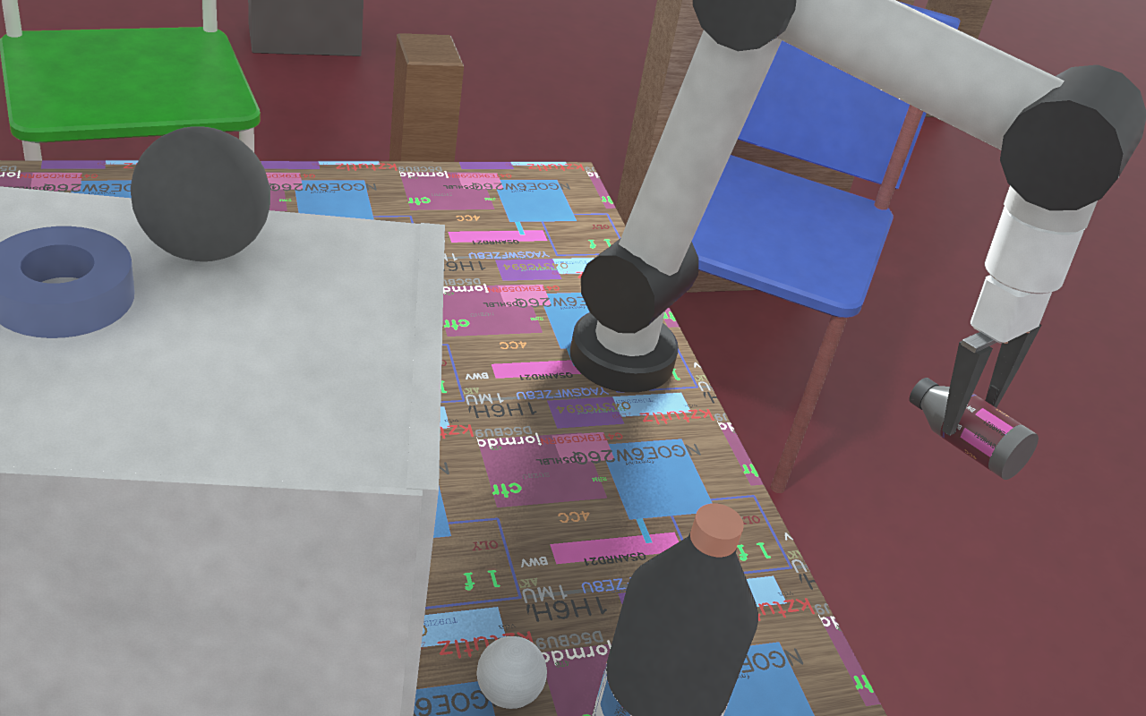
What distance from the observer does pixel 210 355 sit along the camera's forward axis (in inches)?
21.24

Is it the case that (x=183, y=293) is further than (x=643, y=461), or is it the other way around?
(x=643, y=461)

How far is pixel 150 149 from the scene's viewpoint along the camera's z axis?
561 mm

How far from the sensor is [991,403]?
1134mm

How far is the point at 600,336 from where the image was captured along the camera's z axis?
1.299m

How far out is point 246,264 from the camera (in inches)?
23.60

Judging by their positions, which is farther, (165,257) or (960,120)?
(960,120)

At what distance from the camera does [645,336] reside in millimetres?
1278

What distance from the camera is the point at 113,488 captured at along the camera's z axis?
0.474 metres

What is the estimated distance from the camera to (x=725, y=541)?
70.5 centimetres

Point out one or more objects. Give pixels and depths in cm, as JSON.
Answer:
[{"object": "bottle", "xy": [682, 626], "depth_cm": 72.5}]

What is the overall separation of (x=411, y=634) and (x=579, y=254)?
99.0 centimetres

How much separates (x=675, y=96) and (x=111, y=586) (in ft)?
6.836

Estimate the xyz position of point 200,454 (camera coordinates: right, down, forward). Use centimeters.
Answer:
(-15.6, 4.0, 48.9)

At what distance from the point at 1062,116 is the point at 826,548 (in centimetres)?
140.4

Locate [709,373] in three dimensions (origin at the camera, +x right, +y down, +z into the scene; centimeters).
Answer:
(30.0, 3.4, 256.7)

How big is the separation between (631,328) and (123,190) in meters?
0.685

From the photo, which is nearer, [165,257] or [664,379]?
[165,257]
